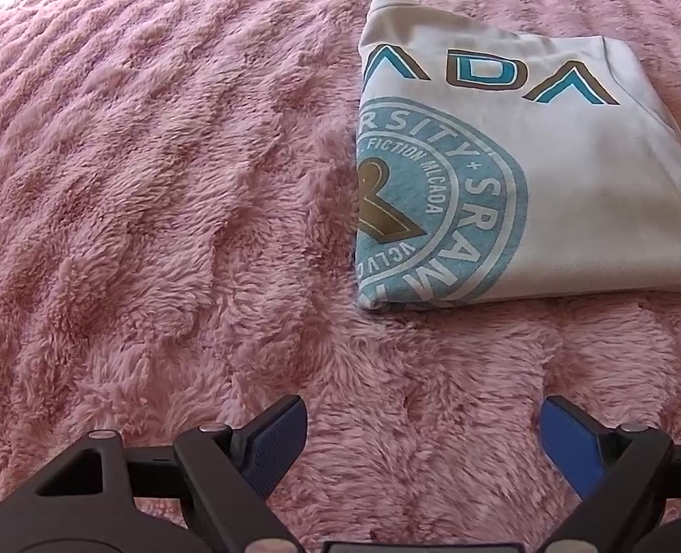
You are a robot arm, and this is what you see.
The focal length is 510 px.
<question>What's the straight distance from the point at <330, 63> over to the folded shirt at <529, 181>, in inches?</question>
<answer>About 9.5 inches</answer>
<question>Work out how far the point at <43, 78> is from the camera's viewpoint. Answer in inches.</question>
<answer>About 18.7 inches</answer>
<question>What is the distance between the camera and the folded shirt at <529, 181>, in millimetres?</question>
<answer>About 270 millimetres</answer>
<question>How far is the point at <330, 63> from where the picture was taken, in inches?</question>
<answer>About 16.9 inches</answer>
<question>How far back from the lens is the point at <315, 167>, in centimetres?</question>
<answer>About 34.0 centimetres</answer>
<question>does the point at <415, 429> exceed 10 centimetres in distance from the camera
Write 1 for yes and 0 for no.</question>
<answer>1</answer>
